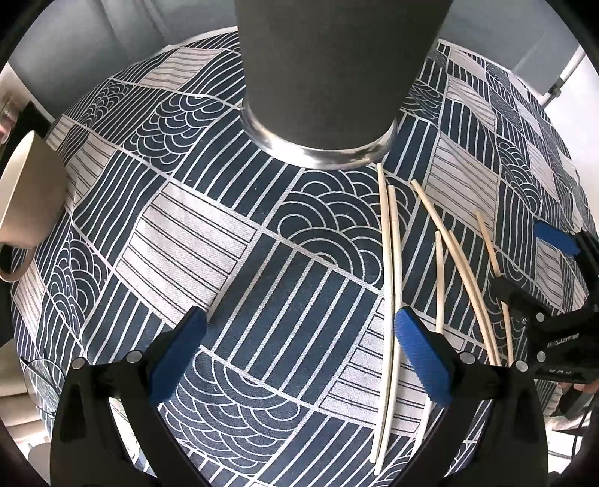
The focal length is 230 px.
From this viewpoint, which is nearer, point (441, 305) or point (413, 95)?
point (441, 305)

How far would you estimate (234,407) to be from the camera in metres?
0.094

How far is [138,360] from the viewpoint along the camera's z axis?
2.28 inches

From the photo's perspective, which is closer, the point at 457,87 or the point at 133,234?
the point at 133,234

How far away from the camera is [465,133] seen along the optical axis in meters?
0.160

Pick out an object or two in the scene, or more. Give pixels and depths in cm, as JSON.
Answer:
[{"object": "tablecloth", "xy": [232, 244], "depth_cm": 12.0}, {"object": "dark canister", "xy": [330, 75], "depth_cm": 8.0}]

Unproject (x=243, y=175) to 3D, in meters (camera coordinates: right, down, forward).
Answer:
(-0.034, -0.043, 0.133)

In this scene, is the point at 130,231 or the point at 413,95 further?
the point at 413,95

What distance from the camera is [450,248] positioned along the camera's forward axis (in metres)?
0.124

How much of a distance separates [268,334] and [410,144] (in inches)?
6.37

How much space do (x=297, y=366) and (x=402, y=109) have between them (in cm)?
20.8

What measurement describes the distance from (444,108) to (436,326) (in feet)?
0.677

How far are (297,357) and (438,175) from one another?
0.501 feet

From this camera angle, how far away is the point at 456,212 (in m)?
0.133

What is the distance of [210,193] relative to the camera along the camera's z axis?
0.420ft

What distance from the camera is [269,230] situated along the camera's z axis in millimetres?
123

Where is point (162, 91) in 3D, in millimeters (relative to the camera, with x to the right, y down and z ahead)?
(-137, -153, 159)

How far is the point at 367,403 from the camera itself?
98 mm
